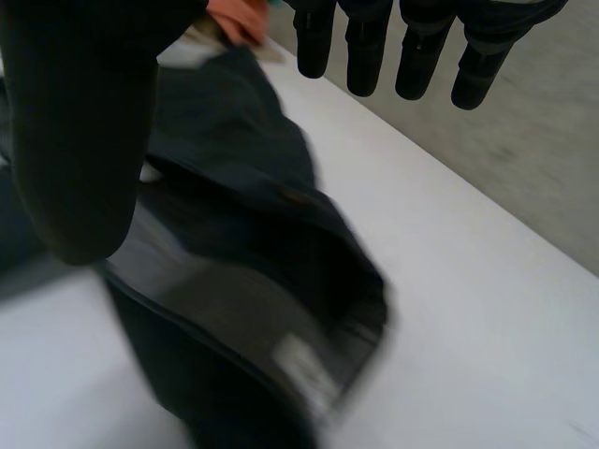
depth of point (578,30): 52.1 centimetres.
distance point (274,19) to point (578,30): 56.5 centimetres.
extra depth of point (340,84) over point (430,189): 20.6 centimetres.
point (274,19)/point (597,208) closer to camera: Point (597,208).
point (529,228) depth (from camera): 62.4 centimetres.
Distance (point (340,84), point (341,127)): 22.0 centimetres.
